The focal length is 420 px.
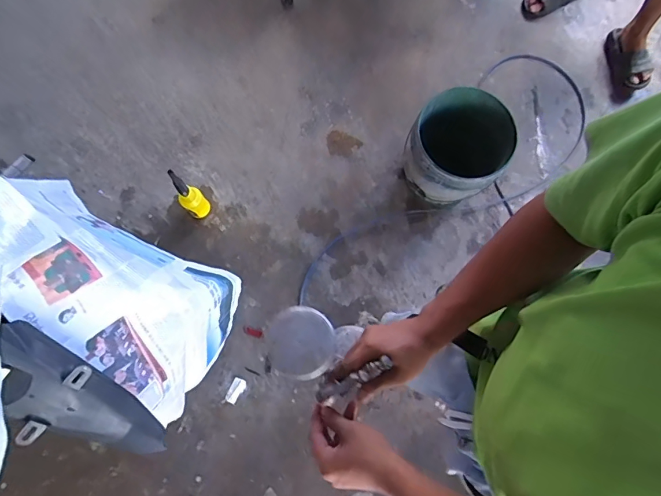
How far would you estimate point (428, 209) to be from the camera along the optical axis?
1.55m

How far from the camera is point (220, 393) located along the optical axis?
1410 mm

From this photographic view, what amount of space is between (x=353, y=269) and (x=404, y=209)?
297 mm

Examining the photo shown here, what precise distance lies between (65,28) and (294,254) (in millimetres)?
1393

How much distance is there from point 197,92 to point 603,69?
1.75m

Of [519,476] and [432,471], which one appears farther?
[432,471]

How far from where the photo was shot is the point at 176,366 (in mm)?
1055

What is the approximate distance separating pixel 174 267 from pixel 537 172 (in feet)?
4.42

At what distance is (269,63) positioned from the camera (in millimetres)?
1790

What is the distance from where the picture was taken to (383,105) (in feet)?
5.62

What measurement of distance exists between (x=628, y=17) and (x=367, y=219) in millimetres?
1586

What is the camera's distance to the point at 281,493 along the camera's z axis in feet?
4.52

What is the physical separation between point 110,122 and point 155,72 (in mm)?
278

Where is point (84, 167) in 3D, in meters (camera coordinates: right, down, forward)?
(-0.940, -0.308, 1.630)

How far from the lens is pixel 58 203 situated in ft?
3.67

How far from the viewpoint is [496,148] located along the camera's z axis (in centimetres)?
134.3

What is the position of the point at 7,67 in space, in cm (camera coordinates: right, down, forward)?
(-132.5, -74.1, 174.7)

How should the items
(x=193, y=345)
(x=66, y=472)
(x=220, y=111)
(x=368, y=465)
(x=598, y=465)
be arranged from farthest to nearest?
(x=220, y=111), (x=66, y=472), (x=193, y=345), (x=368, y=465), (x=598, y=465)

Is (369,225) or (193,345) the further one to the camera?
(369,225)

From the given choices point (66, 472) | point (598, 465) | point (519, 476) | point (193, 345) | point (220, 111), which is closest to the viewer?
point (598, 465)

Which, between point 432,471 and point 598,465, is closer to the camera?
point 598,465

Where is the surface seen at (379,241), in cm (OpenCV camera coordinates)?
(17.9, -2.5, 153.4)

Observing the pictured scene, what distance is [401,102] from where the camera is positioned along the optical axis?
67.72 inches
